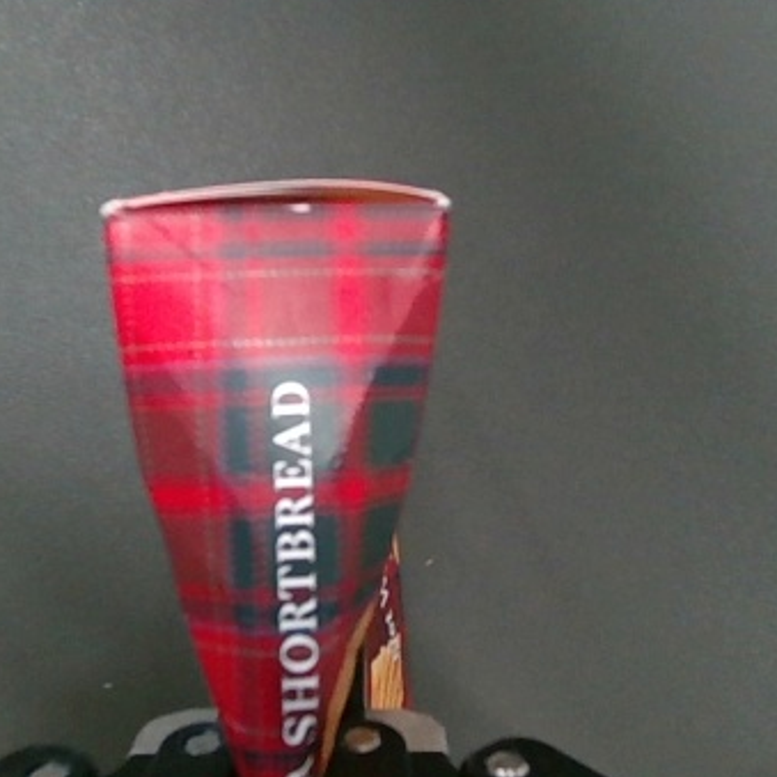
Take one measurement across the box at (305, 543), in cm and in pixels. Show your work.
Physical size ≈ 6.6 cm
Edges: (273, 185), (325, 764)
Apparent size = √((325 - 273)² + (764 - 185)²) = 581 px
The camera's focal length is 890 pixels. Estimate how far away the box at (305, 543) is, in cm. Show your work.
Depth = focal length · physical size / apparent size = 890 · 6.6 / 581 = 10.1 cm
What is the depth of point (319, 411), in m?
0.093
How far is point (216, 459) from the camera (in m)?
0.094
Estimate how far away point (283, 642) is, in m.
0.097
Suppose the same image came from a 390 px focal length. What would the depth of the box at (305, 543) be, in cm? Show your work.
Depth = focal length · physical size / apparent size = 390 · 6.6 / 581 = 4.4 cm
